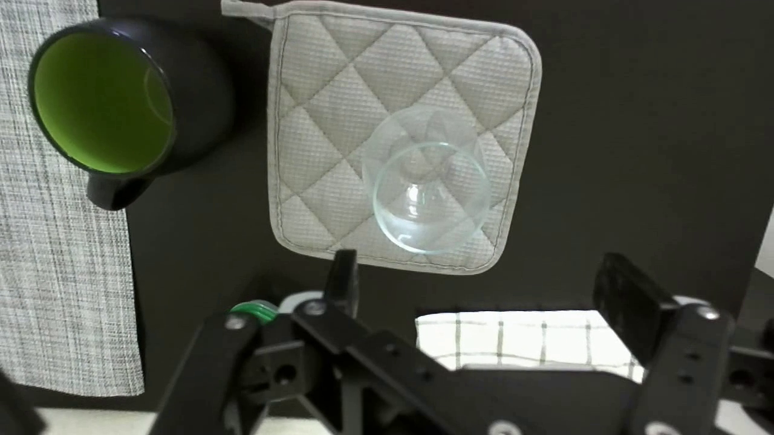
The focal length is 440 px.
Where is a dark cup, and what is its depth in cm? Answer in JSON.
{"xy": [133, 89], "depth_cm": 32.5}
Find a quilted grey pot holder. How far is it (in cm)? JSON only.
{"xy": [369, 61], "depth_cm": 34.2}
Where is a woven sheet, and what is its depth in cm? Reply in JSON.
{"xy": [68, 328], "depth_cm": 44.7}
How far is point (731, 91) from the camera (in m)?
0.342
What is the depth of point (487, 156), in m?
0.365
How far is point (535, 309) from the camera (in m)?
0.419
